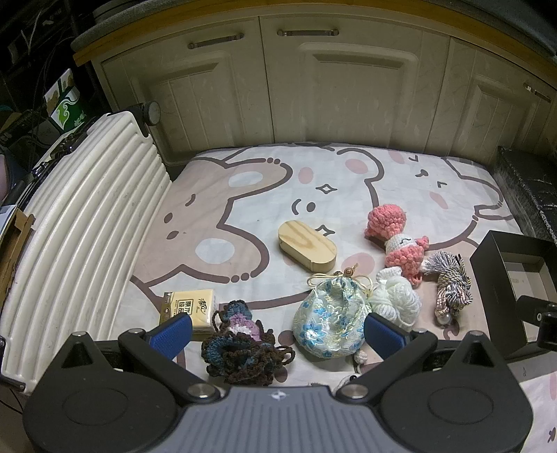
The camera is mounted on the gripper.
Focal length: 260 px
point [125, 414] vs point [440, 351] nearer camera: Point [125, 414].
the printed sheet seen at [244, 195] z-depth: 45.0 cm.
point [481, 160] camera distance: 47.1 cm.
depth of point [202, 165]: 52.0 cm.
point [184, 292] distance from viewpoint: 32.2 cm.
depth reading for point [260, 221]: 41.0 cm.
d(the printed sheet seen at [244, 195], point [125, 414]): 43.0 cm.
